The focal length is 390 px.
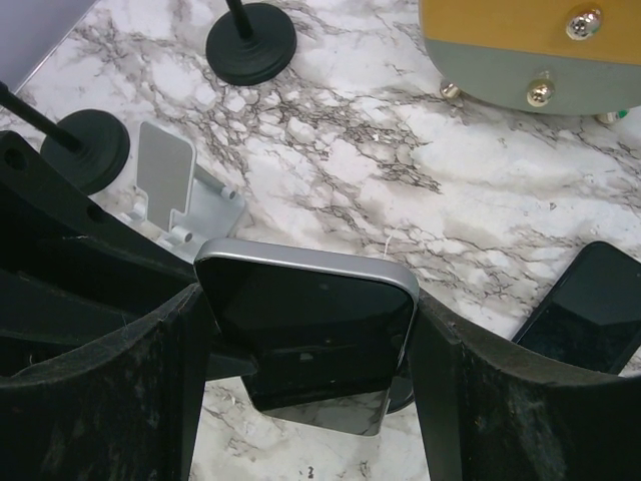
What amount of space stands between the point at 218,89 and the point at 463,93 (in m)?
0.282

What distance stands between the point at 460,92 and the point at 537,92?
9.5 cm

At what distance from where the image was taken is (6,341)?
133 millimetres

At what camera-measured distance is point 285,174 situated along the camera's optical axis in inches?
16.71

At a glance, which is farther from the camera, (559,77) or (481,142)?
(481,142)

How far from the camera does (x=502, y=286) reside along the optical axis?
1.170 ft

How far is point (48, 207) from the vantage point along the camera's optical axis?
5.61 inches

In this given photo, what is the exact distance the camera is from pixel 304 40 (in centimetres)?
47.1

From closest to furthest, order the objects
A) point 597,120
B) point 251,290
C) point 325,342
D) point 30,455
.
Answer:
point 30,455
point 251,290
point 325,342
point 597,120

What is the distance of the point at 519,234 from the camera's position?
367 millimetres

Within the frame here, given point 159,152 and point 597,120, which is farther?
point 597,120

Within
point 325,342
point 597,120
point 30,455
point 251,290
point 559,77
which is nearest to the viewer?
point 30,455

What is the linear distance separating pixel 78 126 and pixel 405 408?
0.481 metres

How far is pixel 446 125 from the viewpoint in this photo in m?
0.410

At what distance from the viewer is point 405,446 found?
1.094ft

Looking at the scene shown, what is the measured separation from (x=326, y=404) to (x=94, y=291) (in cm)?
11.7

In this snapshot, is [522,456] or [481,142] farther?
[481,142]

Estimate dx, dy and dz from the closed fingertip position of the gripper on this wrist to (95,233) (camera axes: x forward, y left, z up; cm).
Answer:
(0.3, 8.3, 2.3)

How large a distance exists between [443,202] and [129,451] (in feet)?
1.163

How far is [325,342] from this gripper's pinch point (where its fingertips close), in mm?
20

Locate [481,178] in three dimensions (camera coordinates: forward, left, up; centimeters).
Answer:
(38.8, -15.6, 6.4)

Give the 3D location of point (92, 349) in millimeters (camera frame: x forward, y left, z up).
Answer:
(86, 51, -23)

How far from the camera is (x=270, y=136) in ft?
1.447

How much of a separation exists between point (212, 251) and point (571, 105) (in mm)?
371

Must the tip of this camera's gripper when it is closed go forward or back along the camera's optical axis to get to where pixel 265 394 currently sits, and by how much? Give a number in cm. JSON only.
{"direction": "forward", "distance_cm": 4.0}

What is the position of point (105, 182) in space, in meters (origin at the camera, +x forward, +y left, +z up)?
(0.455, 0.255, 0.071)

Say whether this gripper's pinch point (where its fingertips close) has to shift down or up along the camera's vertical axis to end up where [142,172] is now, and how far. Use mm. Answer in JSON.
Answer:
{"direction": "up", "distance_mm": 82}
